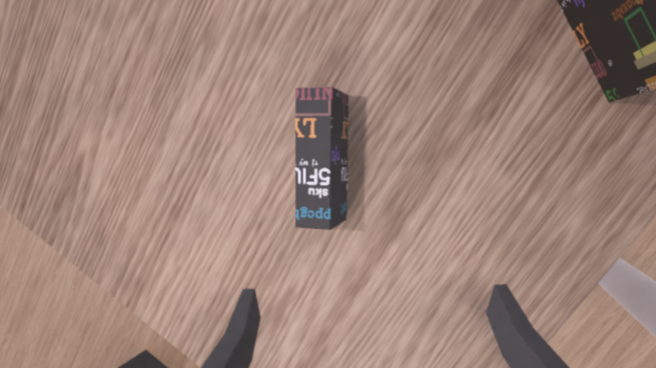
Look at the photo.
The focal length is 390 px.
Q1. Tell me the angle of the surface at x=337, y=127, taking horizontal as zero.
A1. 90°.

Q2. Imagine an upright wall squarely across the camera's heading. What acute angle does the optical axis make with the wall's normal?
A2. 71°.

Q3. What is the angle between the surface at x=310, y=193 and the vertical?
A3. 90°.

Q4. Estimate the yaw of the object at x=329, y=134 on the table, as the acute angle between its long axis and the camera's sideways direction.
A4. 89°.

